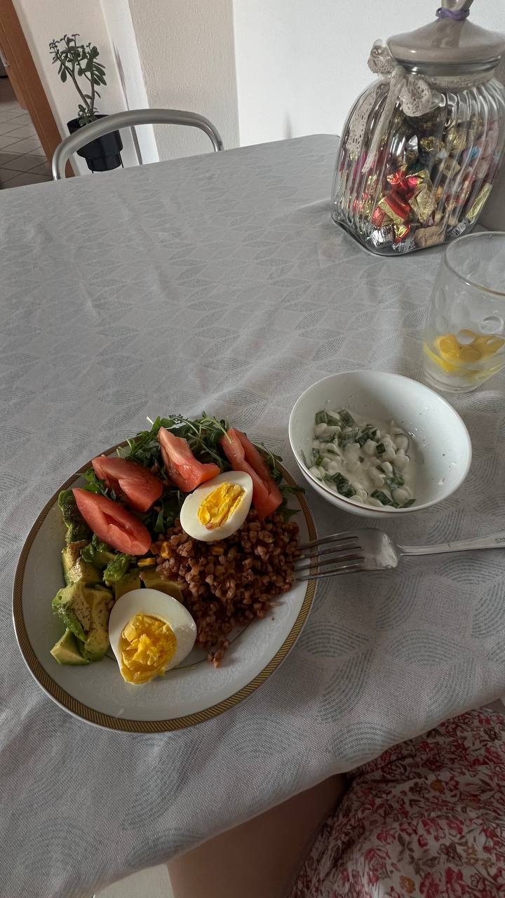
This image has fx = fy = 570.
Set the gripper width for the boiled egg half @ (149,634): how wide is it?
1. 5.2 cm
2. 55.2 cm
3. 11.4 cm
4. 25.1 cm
1
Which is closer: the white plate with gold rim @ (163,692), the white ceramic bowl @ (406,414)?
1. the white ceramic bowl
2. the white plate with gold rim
2
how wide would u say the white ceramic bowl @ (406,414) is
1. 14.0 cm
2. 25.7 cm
1
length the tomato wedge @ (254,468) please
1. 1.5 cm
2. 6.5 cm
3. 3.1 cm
2
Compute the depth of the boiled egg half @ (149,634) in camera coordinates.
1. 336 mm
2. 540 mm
1
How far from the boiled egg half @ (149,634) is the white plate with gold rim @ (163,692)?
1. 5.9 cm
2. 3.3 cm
2
